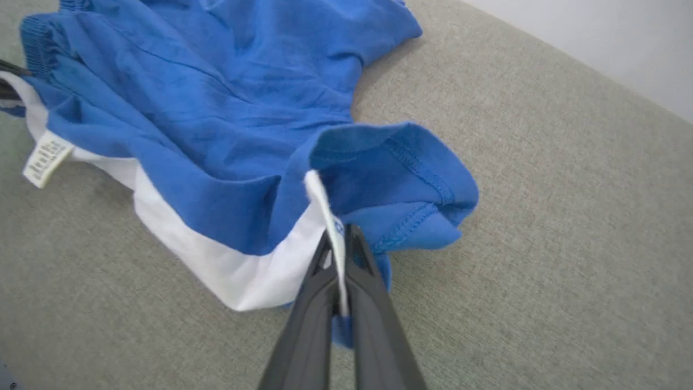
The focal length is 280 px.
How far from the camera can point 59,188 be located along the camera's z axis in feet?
0.554

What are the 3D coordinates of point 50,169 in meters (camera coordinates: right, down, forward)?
(-0.149, -0.013, 0.134)

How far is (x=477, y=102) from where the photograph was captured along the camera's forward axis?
8.57 inches

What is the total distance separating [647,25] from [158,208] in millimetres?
525

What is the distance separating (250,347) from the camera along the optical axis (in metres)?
0.144

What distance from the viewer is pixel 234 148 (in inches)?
6.26

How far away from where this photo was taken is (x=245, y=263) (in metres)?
0.128

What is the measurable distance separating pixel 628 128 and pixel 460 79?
0.155 meters

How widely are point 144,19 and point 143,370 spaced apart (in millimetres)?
219

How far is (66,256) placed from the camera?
0.157 meters

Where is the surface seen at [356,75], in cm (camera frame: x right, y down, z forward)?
(0.7, -8.2, 19.2)

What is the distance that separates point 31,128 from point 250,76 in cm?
12.8

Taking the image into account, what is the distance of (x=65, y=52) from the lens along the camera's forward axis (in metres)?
0.176

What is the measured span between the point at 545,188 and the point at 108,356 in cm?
28.1

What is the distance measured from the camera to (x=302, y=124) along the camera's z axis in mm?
175

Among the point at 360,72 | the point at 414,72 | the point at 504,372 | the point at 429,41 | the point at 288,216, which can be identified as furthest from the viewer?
the point at 429,41

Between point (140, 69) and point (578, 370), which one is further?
point (140, 69)

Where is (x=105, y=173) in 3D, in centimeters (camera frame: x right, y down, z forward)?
(-15.2, -1.3, 17.1)

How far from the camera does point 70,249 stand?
158mm

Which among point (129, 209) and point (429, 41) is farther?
point (429, 41)

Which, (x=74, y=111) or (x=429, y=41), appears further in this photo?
(x=429, y=41)

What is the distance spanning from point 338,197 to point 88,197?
0.515 ft

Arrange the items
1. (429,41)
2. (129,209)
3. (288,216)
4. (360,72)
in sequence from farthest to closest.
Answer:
(429,41)
(360,72)
(129,209)
(288,216)
